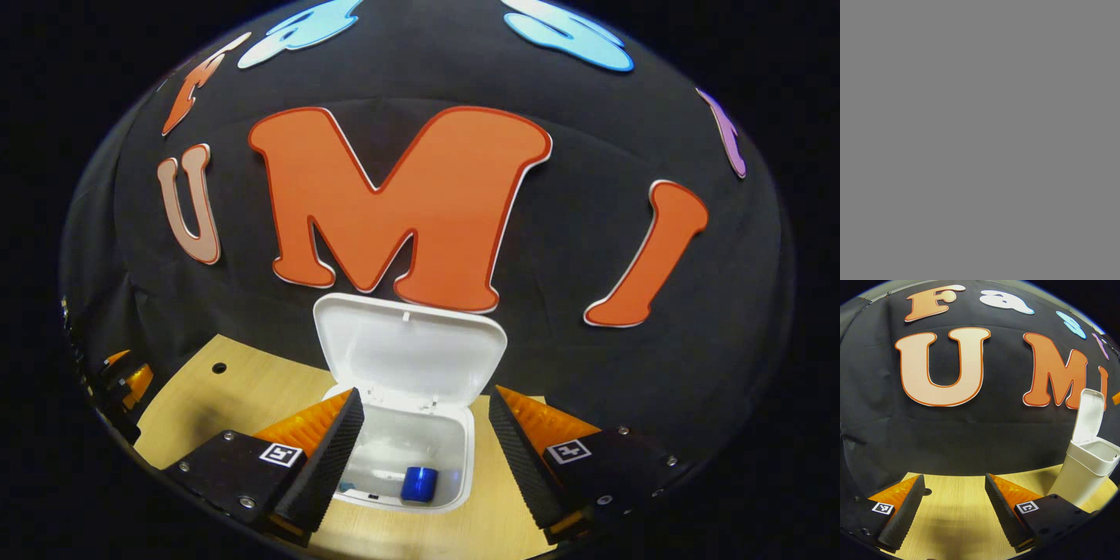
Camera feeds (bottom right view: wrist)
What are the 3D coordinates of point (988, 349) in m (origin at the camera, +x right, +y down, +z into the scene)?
(0.041, -0.255, 0.342)

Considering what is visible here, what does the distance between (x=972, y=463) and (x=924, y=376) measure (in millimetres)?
464

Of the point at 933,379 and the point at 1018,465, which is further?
the point at 1018,465

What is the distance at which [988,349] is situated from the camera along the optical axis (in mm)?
343

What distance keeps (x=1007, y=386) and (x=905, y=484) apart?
1.337ft

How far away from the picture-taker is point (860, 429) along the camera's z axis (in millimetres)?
292

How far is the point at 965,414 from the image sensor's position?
16.92 inches

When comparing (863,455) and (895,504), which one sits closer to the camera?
(895,504)

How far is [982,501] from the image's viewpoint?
439mm

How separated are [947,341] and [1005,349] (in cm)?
18.7

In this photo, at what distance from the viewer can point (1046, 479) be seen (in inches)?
22.03

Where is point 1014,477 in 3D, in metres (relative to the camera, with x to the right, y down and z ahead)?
(0.205, 0.344, 0.598)

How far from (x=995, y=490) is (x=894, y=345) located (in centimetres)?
53.6

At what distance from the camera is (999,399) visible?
42.0cm

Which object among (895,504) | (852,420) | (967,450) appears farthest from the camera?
(967,450)

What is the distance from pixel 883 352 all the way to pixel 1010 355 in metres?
0.45

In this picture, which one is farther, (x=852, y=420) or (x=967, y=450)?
(x=967, y=450)

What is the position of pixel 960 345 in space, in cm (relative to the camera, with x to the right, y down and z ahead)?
(-4.8, -26.6, 32.6)

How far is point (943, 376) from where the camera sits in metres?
0.37

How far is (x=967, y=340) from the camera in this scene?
319 mm

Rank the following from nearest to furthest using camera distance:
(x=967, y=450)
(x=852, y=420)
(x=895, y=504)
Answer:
(x=895, y=504), (x=852, y=420), (x=967, y=450)

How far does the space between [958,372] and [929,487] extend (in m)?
0.58

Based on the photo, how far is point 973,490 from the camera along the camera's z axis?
0.51m
